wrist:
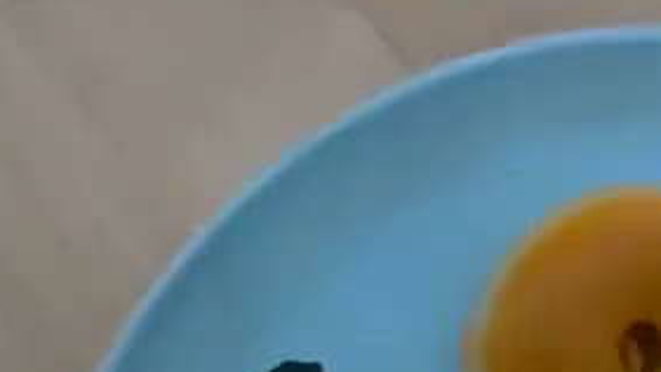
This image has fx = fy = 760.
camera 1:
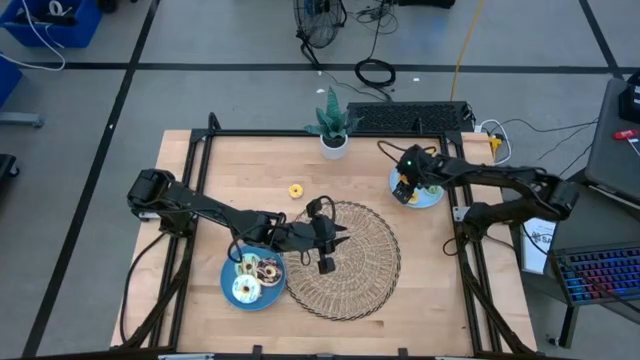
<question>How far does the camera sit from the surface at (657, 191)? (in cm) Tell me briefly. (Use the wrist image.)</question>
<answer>11.3 centimetres, roughly.</answer>
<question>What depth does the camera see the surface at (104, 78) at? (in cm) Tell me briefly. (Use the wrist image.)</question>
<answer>Looks like 13.6 centimetres.</answer>
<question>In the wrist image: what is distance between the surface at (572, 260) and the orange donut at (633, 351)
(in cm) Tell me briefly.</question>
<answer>About 1.7 centimetres.</answer>
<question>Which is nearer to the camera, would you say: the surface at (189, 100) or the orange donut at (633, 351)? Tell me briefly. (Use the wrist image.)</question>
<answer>I'd say the orange donut at (633, 351).</answer>
